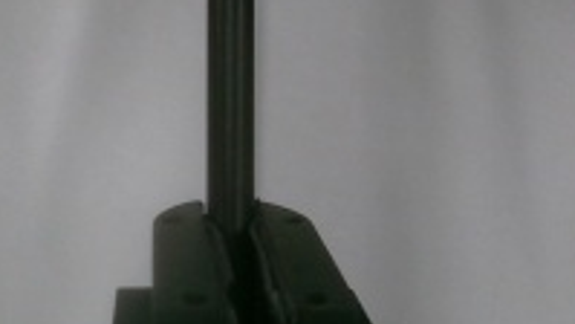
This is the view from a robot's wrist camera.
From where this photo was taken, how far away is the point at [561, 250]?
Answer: 20.3 cm
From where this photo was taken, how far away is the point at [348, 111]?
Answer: 20.3 cm
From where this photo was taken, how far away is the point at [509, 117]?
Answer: 22.0 cm
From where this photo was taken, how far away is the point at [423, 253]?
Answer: 18.8 cm
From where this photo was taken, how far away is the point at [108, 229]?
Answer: 16.2 cm
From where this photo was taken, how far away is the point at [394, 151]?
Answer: 20.1 cm
